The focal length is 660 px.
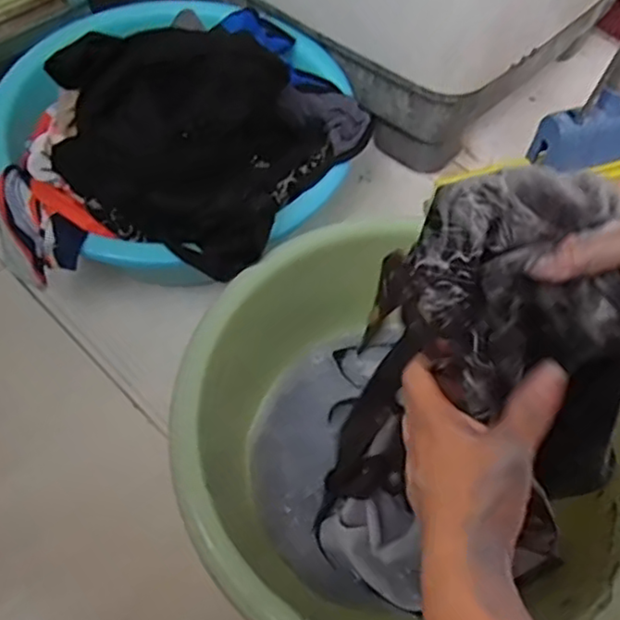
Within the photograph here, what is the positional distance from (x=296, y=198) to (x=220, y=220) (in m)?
0.10

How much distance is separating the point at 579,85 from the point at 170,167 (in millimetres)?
672

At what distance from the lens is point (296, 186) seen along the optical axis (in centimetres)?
64.6

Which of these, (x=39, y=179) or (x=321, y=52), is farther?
(x=321, y=52)

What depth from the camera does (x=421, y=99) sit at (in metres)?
0.72

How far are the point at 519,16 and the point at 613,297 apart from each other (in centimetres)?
43.1

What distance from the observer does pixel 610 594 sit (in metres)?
0.45

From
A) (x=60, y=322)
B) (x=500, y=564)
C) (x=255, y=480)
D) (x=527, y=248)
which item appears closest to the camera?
(x=500, y=564)

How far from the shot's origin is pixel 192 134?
0.55 meters

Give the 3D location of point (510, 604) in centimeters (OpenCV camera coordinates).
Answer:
(9.6, 14.1, 31.3)

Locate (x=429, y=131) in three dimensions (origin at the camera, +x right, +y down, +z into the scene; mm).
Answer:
(138, -205, 755)

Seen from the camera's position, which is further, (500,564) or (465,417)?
(465,417)

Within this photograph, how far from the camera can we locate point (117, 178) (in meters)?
0.57

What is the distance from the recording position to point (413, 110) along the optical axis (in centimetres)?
74.1

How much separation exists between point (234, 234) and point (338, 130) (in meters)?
0.17

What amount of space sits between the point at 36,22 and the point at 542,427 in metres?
0.71

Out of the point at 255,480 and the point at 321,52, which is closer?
the point at 255,480

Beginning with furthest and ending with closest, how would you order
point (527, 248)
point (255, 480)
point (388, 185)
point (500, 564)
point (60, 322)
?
1. point (388, 185)
2. point (60, 322)
3. point (255, 480)
4. point (527, 248)
5. point (500, 564)

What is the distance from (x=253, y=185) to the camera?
1.920 ft

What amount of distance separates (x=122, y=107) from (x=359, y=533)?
0.41 m

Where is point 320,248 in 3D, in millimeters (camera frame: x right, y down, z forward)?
(10, -57, 608)

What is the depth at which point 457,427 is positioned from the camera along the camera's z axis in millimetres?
368

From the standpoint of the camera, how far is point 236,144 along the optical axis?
1.888 feet
